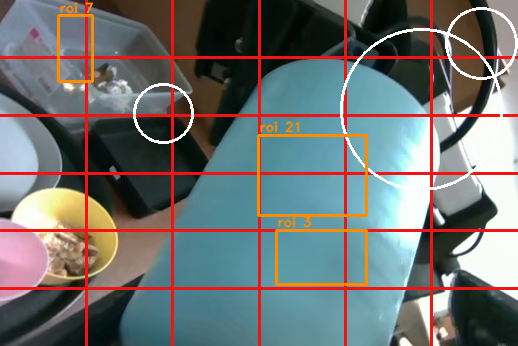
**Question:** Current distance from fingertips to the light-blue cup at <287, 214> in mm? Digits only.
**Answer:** 33

